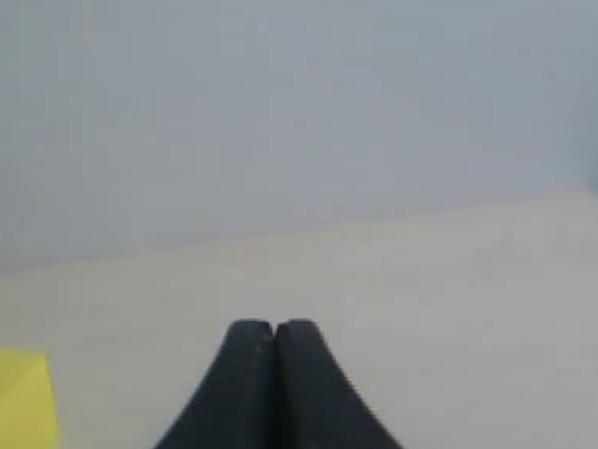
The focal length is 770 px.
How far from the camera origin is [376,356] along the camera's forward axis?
21.52 inches

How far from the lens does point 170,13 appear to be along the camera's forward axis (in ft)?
2.06

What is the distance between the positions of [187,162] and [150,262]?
9.6 centimetres

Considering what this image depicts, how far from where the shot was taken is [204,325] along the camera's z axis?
23.45 inches

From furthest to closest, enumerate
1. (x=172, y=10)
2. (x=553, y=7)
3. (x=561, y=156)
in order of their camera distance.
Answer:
(x=561, y=156), (x=553, y=7), (x=172, y=10)

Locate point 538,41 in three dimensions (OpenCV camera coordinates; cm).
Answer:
(21.8, -16.8, 70.3)

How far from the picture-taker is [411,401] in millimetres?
499

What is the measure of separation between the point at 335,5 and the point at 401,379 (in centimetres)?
32.0

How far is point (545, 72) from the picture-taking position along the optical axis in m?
0.72

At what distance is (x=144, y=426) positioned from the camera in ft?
1.61

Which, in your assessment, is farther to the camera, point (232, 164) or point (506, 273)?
point (232, 164)

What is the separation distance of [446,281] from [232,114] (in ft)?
0.76

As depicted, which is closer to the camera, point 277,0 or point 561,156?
point 277,0

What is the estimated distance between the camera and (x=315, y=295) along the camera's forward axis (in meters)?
0.63

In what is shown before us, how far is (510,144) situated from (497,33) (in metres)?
0.11

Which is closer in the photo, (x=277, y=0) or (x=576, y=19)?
(x=277, y=0)

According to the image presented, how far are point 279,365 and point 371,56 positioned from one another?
60.5cm

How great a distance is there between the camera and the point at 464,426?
0.48 m

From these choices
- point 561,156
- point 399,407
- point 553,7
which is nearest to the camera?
point 399,407

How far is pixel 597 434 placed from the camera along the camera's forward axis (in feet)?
1.53

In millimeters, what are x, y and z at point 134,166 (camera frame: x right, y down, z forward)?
(-147, -52, 679)

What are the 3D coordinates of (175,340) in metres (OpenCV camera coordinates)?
(-0.092, 0.086, 0.578)

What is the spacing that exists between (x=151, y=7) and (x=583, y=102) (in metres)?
0.41
